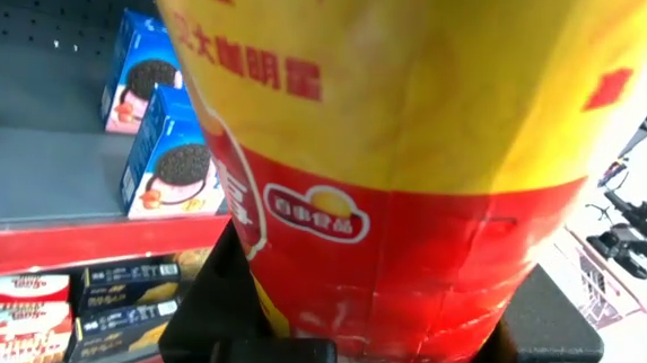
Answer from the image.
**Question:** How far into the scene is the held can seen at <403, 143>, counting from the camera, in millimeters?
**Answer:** 43

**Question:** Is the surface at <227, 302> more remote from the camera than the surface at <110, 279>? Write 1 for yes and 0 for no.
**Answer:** 0

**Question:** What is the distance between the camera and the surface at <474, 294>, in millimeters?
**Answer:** 61

